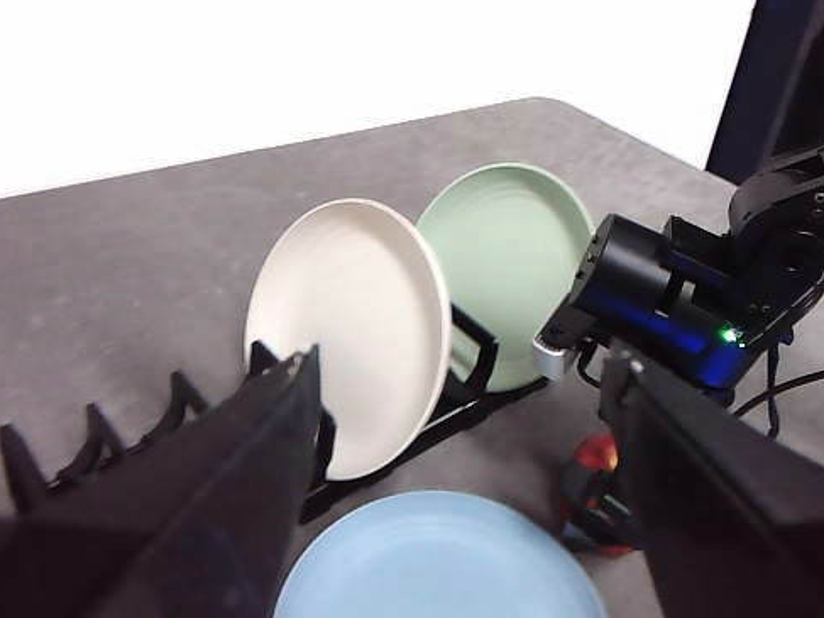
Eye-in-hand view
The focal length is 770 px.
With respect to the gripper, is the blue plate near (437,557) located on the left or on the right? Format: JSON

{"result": "left"}

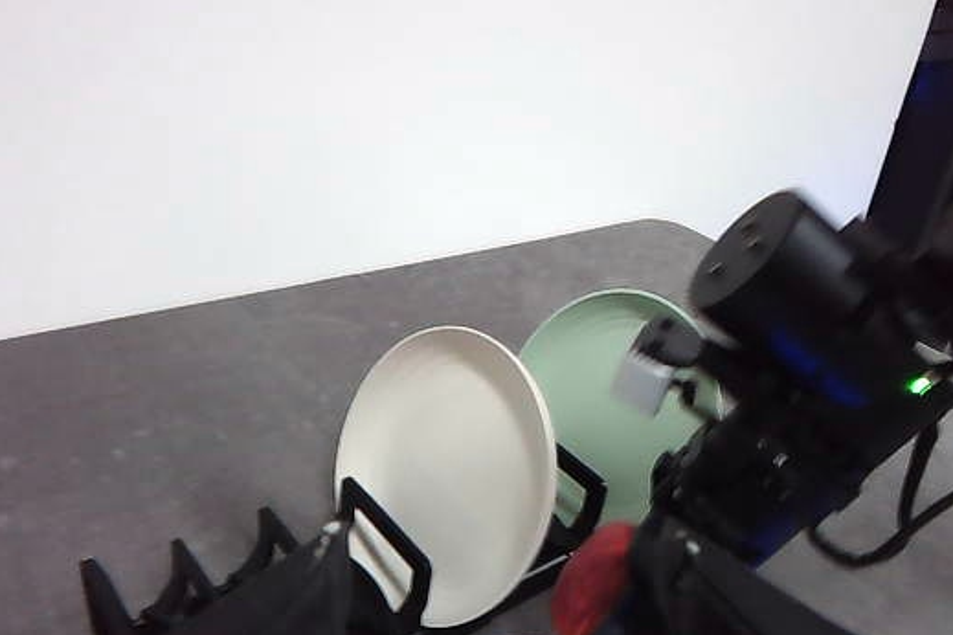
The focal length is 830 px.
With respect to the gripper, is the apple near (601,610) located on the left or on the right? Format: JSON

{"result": "right"}

